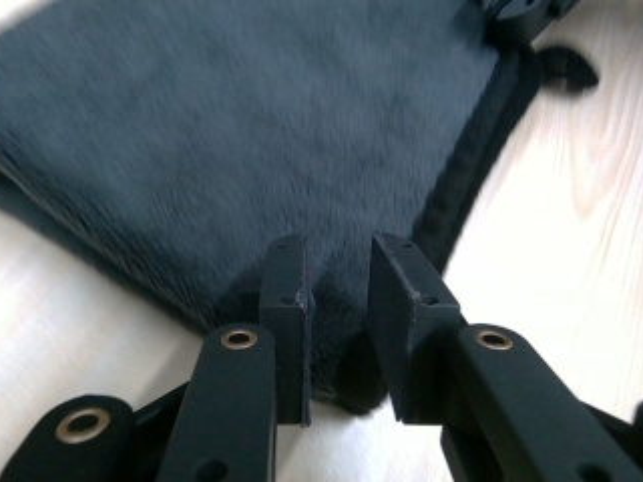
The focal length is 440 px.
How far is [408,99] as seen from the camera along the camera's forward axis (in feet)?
0.557

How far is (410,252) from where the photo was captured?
9.3 centimetres

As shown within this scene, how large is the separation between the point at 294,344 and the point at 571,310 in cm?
12.4

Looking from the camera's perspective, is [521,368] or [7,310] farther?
[7,310]

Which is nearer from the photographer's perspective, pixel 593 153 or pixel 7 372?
pixel 7 372

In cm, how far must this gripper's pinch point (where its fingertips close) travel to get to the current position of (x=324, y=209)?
2.9

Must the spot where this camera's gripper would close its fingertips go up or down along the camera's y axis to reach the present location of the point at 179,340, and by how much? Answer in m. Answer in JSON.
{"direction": "down", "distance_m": 0.020}

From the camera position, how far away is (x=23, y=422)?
0.336 ft

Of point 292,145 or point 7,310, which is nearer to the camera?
point 7,310

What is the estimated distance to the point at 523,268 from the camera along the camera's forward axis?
159 millimetres

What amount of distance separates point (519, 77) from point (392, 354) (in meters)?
0.161

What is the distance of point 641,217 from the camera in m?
0.185

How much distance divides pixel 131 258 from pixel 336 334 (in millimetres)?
59

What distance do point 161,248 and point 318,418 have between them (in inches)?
2.50

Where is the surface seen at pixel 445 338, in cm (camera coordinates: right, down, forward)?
(2.1, 1.6, 7.4)

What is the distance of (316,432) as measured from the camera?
11.8cm

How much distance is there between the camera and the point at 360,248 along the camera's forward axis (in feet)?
0.415

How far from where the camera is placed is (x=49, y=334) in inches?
4.43

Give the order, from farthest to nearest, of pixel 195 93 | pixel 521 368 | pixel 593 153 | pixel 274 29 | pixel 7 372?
pixel 593 153 > pixel 274 29 > pixel 195 93 > pixel 7 372 > pixel 521 368

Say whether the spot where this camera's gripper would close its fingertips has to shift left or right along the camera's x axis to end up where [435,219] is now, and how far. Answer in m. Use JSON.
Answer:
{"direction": "right", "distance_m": 0.034}

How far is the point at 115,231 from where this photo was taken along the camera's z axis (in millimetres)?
117

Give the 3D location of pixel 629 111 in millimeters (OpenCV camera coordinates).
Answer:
(149, -63, 217)

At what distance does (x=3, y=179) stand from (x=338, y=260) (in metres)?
0.103

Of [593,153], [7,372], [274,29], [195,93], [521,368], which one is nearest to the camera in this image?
[521,368]

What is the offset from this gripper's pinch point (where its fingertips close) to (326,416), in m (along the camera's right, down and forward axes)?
(-0.003, 0.040, 0.003)

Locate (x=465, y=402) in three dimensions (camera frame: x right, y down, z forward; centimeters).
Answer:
(2.2, 2.5, 6.7)
